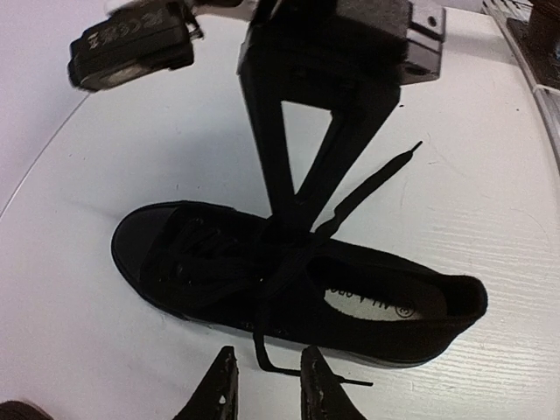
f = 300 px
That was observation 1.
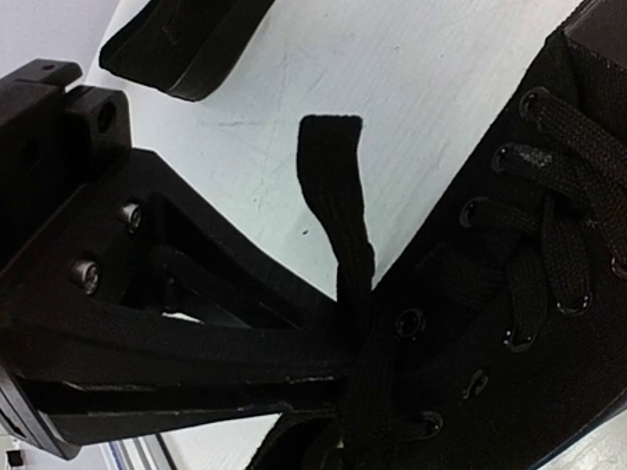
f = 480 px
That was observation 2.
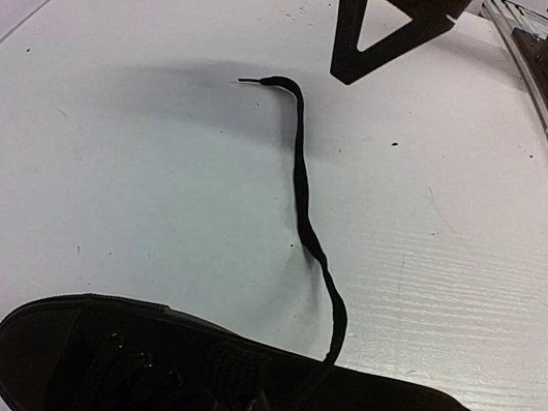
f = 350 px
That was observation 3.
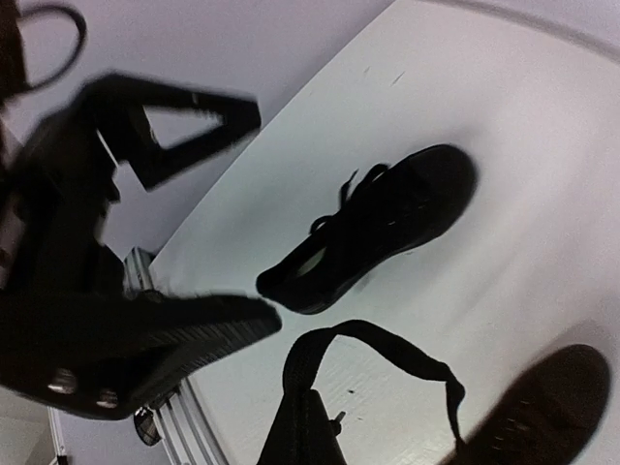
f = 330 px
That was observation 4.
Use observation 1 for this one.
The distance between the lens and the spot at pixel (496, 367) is 0.141 metres.
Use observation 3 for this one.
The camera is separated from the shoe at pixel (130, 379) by 0.125 metres.
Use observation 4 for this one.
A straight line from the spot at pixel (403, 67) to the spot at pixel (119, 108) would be 0.423 metres long.
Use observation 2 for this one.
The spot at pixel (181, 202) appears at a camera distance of 0.119 metres.
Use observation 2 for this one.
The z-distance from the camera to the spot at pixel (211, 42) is 0.265 metres.
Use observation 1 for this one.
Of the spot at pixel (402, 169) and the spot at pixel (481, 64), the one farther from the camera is the spot at pixel (481, 64).
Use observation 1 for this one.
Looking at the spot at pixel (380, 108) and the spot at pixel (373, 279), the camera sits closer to the spot at pixel (380, 108).
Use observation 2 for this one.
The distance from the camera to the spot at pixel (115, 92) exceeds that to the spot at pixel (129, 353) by 0.026 metres.
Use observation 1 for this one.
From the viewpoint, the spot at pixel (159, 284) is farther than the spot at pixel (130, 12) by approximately 0.091 metres.
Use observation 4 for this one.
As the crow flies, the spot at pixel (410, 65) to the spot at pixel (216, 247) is 0.397 metres.
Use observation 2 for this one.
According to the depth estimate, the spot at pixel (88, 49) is 0.531 metres from the camera.
